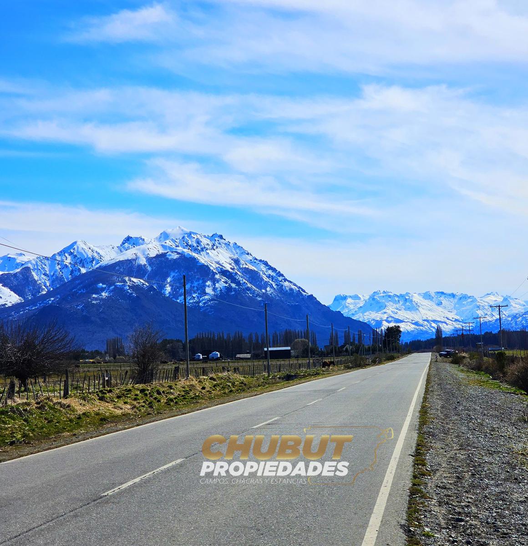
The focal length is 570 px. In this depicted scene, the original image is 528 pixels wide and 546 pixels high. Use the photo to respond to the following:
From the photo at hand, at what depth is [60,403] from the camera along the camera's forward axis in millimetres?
19375

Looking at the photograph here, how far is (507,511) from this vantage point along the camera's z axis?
742cm

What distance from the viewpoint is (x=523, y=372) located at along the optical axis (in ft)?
103

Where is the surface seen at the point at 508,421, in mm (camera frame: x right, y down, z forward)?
(7381, 4492, 17344)

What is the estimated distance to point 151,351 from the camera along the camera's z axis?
38219 mm

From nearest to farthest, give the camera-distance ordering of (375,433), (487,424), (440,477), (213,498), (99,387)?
(213,498)
(440,477)
(375,433)
(487,424)
(99,387)

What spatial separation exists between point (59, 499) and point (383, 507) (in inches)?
174

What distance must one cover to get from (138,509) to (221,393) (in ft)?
82.9

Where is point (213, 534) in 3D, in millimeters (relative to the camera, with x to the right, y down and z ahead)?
(-558, 2877, 6312)

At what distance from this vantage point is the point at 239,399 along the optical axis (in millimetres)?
26672

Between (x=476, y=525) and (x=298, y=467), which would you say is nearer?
(x=476, y=525)

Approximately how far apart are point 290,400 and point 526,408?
9.04 metres

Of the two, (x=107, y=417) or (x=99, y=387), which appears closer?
(x=107, y=417)

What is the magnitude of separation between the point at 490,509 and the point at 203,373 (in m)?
35.7

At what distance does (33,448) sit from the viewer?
13.9 metres

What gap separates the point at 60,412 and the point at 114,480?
35.2ft

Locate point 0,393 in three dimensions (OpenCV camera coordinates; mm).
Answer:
(-13444, 6147, 29297)

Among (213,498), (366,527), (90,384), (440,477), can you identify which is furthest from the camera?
(90,384)

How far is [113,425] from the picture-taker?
18156 millimetres

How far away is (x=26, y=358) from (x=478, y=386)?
2813cm

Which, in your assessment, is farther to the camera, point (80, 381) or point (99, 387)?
point (80, 381)

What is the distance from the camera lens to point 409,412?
18359mm

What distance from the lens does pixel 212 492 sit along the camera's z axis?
818cm
